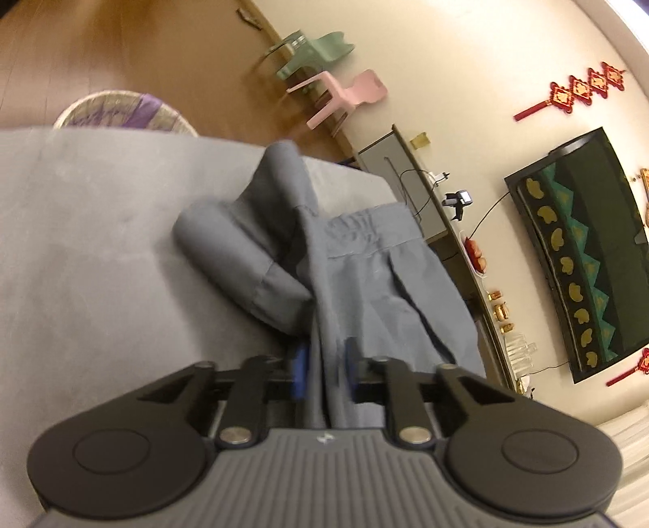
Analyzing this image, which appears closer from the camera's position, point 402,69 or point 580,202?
point 580,202

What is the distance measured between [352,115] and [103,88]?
5.822ft

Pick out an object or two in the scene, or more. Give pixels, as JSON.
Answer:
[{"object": "dark framed television", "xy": [588, 251]}]

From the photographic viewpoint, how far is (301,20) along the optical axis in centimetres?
205.5

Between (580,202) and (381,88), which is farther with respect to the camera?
(381,88)

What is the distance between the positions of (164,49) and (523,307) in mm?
2584

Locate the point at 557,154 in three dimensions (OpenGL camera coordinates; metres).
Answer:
(1.364, 0.699, -1.313)

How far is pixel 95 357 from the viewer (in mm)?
112

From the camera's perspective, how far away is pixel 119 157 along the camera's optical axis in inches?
6.19

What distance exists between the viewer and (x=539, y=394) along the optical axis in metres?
1.65

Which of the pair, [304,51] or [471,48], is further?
[304,51]

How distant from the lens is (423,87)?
1.76m

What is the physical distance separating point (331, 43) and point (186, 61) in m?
1.34

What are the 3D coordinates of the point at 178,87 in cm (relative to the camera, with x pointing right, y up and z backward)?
(-68.3, 83.9, -105.7)

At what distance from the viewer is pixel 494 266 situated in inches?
68.64

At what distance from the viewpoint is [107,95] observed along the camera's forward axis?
325 millimetres

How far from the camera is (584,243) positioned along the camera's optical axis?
4.301 feet

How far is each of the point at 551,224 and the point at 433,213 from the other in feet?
2.52
